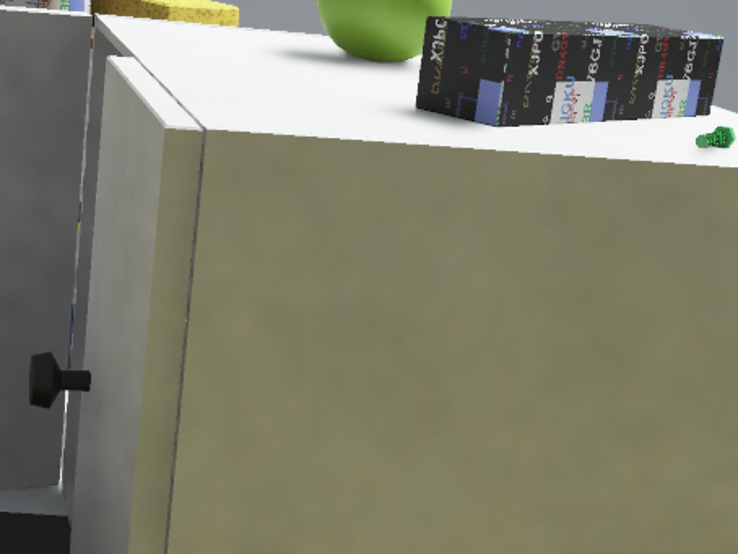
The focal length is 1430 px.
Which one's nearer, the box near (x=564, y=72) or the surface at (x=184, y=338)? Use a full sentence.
The nearer to the camera, of the box near (x=564, y=72) and the surface at (x=184, y=338), is the surface at (x=184, y=338).
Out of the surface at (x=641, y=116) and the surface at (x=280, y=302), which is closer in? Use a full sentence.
From the camera's viewpoint, the closer of the surface at (x=641, y=116) and the surface at (x=280, y=302) is the surface at (x=280, y=302).
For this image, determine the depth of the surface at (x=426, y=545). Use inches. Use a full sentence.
Measured from the camera, the surface at (x=426, y=545) is 23.2 inches away.
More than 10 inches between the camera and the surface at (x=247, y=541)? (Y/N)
Y
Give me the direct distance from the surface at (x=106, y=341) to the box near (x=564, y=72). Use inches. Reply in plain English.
Straight-line distance, the surface at (x=106, y=341) to the box near (x=564, y=72): 9.4 inches.
